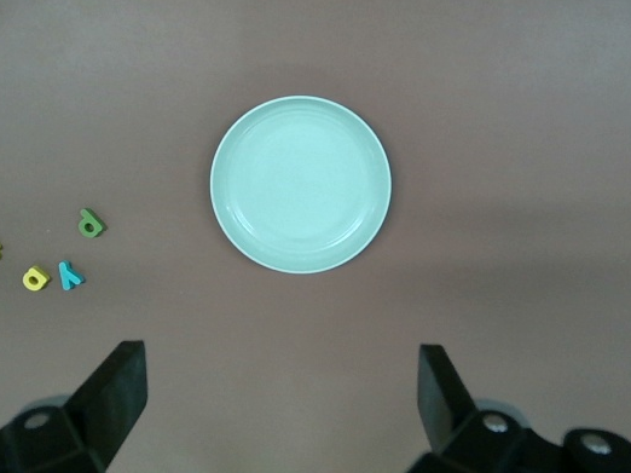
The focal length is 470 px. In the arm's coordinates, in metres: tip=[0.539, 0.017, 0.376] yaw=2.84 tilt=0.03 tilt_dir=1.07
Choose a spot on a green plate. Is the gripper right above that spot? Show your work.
Green plate: at (299, 179)
Spot straight below the gripper: (306, 188)
Gap right in the image ≈ -0.008 m
Gap up in the image ≈ 0.010 m
Image right, in the arm's axes = (cos(yaw), sin(yaw)) = (cos(2.84), sin(2.84)) = (-0.955, 0.297)
Image up, in the arm's axes = (-sin(yaw), cos(yaw)) = (-0.297, -0.955)
Move = gap right · image right + gap up · image up = -0.008 · (-0.955, 0.297) + 0.010 · (-0.297, -0.955) = (0.005, -0.012) m
Goal = tip + move = (0.539, 0.017) + (0.005, -0.012) = (0.544, 0.005) m
Distance to move = √(0.005² + (-0.012)²) = 0.013 m
Lined up (within 0.02 m)? 0.013 < 0.02, so yes
